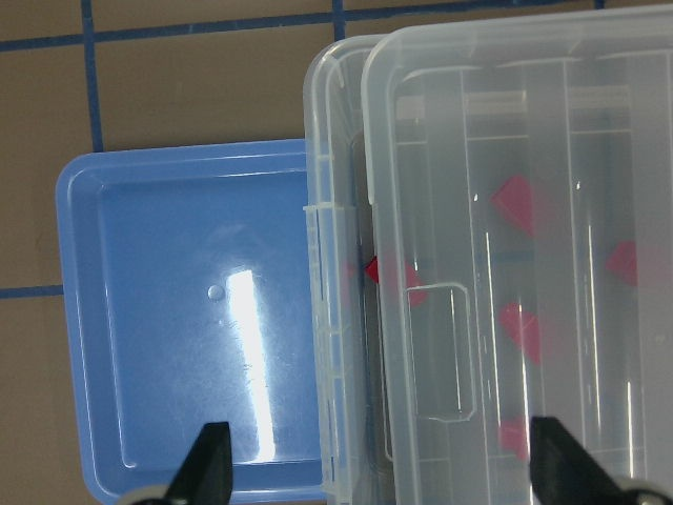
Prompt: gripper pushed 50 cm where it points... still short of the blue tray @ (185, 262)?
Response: no

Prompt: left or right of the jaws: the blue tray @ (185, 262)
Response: left

